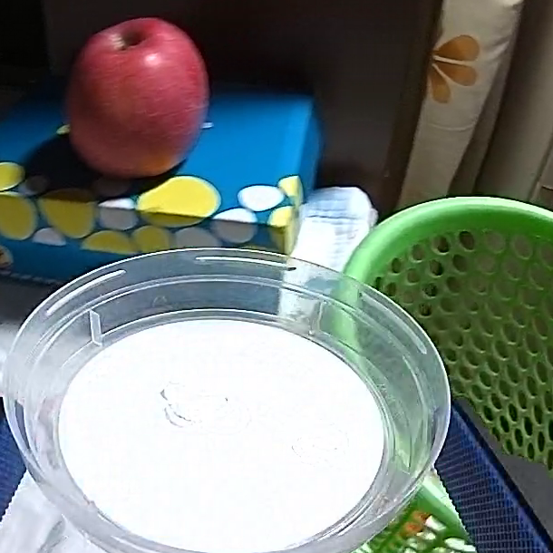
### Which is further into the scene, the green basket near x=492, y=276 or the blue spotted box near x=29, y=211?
green basket

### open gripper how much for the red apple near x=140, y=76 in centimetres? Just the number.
7.7

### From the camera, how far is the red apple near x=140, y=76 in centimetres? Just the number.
27.5

